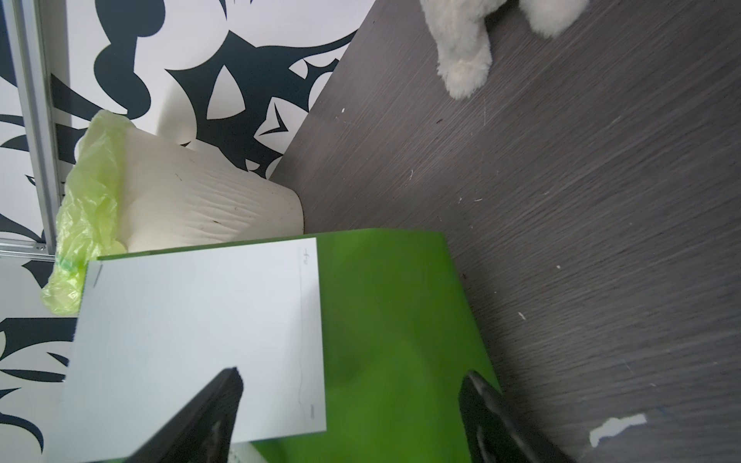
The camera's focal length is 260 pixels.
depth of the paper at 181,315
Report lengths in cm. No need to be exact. The camera is 15 centimeters from the paper.
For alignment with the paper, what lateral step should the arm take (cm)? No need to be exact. 10 centimeters to the left, approximately.
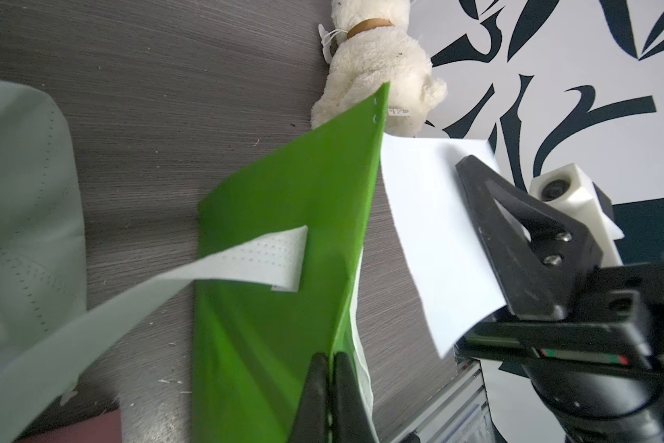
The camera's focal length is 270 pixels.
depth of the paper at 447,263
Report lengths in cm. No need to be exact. The camera is 12 centimeters from the paper at 447,263.
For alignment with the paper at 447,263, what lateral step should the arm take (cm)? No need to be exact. 5 centimeters to the right, approximately.
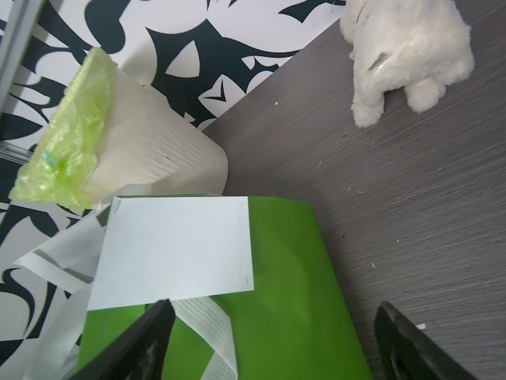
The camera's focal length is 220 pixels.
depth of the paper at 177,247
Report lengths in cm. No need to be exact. The camera is 19 centimeters from the paper at 177,247.
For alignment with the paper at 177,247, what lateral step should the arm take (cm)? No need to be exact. 9 centimeters to the left, approximately.
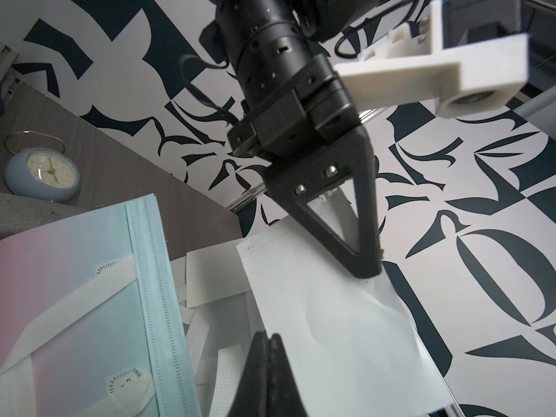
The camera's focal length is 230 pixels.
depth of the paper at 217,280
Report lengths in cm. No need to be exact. The camera is 36 centimeters from the paper at 217,280.
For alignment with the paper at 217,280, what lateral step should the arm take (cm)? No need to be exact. 9 centimeters to the left, approximately.
